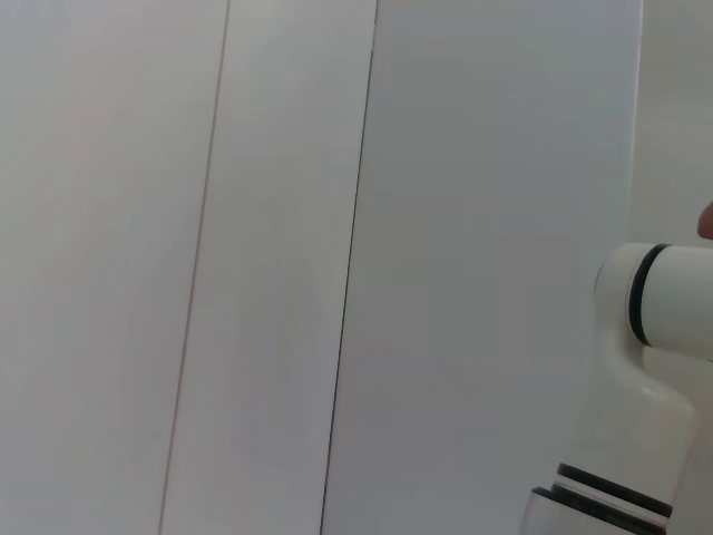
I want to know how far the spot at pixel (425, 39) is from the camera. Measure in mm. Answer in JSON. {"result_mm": 1057}
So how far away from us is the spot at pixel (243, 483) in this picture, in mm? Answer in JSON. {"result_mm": 788}
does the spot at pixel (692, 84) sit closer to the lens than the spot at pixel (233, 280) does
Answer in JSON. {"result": false}
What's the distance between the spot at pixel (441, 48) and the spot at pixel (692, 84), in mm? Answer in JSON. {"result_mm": 1043}
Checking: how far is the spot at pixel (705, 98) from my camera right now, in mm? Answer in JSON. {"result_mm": 1754}
